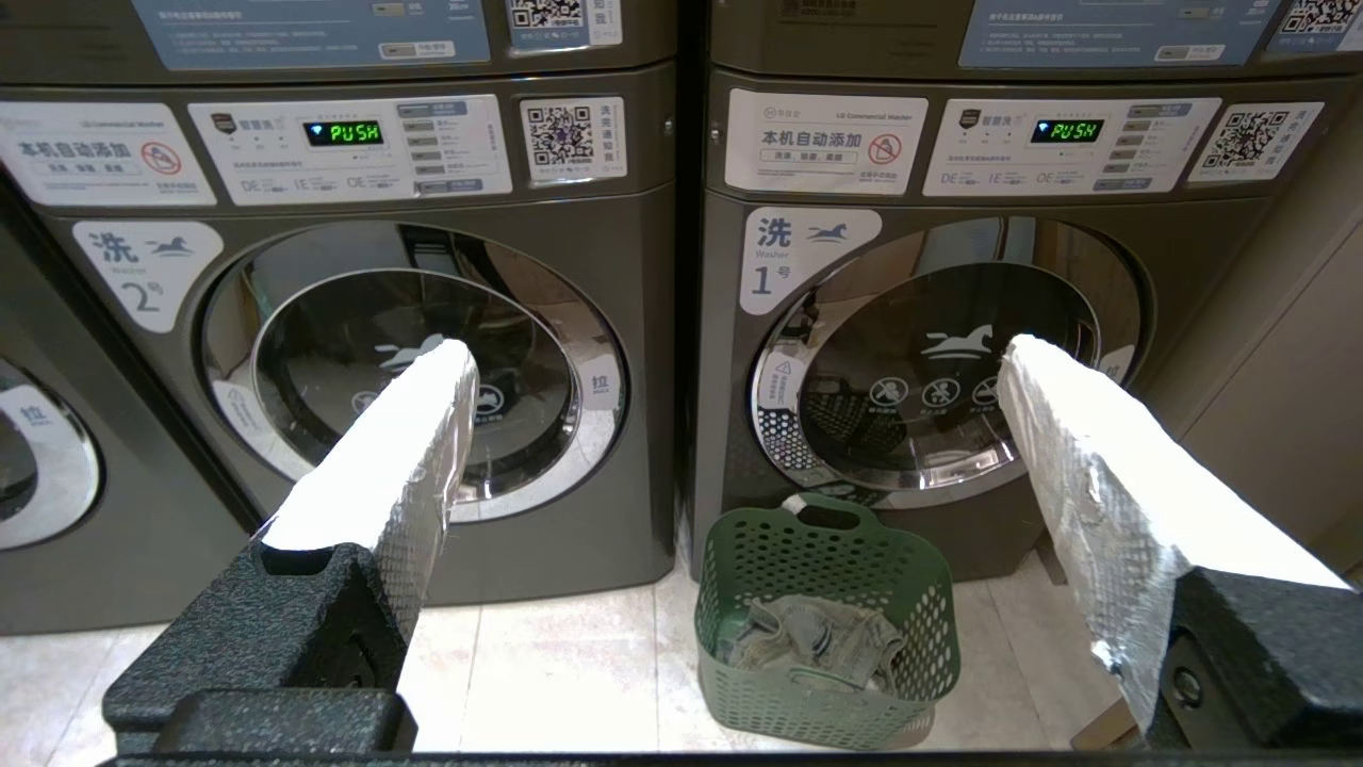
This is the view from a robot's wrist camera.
1. Please work out how wide the QR sticker seen at (575, 126) is.
approximately 9.9 centimeters
2. distance camera the green laundry basket seen at (831, 555)
approximately 117.7 centimeters
3. How far does the QR sticker seen at (575, 126) sit from the green laundry basket seen at (831, 555)?
approximately 81.2 centimeters
